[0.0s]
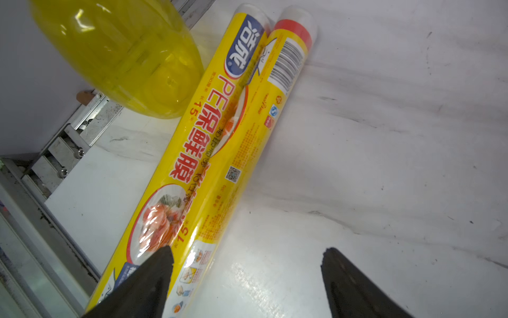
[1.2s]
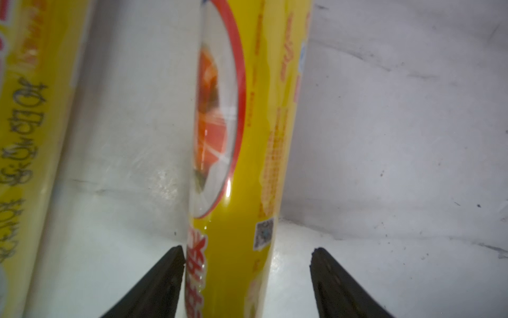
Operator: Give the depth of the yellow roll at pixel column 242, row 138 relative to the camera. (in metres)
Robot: 0.060 meters
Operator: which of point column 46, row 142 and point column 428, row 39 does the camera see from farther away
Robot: Point column 428, row 39
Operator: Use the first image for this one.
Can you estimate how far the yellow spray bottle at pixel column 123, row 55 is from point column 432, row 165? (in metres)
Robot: 0.267 meters
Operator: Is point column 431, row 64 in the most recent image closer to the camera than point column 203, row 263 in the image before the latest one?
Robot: Yes
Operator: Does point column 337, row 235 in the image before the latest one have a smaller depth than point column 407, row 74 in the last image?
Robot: No
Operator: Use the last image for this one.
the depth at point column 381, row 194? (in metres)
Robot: 0.110 meters
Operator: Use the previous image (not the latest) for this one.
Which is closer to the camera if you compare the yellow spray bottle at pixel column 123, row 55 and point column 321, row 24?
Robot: The yellow spray bottle at pixel column 123, row 55
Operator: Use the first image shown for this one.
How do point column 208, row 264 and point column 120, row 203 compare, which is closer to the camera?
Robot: Point column 208, row 264
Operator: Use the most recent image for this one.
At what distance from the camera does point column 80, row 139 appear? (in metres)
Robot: 0.087 meters
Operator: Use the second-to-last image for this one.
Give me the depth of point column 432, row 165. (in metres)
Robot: 0.166 meters
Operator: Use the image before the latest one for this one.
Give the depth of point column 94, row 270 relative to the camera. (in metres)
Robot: 0.182 meters
